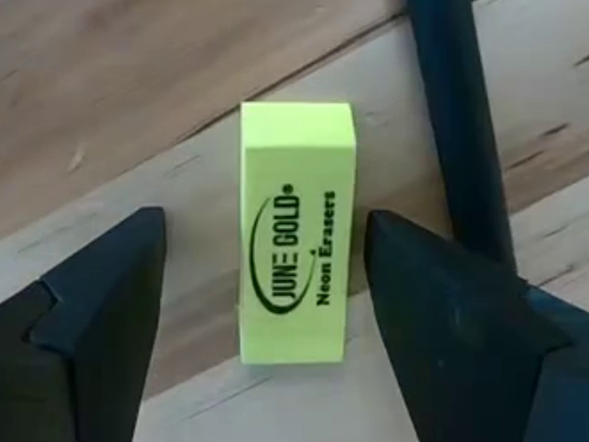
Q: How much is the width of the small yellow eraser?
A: 0.017 m
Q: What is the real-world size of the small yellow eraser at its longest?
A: 0.044 m
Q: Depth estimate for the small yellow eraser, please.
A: 0.088 m
